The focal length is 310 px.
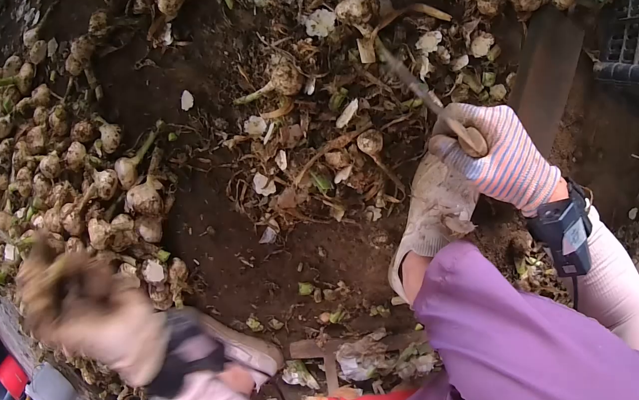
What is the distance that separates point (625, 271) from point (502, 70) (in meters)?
0.288

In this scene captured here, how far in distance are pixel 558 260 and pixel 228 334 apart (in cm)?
53.6

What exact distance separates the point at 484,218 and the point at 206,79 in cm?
46.4

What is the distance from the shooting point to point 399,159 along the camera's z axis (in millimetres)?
399

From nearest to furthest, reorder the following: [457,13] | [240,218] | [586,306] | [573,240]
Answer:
[573,240]
[586,306]
[457,13]
[240,218]

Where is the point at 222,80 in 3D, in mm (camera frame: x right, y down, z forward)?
(-143, -162, 396)

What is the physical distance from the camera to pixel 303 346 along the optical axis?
49.8 cm

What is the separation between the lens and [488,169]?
0.214m

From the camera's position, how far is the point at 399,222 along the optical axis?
43.6cm

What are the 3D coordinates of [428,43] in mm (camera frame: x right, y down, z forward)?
(124, -190, 320)

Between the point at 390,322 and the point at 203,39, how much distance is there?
55.4 cm

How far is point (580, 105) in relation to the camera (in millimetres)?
316

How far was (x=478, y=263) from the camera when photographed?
23.6 centimetres

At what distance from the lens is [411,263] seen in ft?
1.215

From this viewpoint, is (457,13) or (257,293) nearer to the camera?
(457,13)

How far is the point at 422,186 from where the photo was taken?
1.213 ft

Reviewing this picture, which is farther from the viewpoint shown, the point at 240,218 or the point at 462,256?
the point at 240,218

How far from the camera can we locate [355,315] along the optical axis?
0.507 meters

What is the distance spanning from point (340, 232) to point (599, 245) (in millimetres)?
341

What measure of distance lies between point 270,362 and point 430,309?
362 mm

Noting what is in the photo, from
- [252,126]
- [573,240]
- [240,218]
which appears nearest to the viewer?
[573,240]

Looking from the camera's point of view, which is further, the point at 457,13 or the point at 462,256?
the point at 457,13

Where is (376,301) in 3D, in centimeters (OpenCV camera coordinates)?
(9.1, 17.1, 49.1)
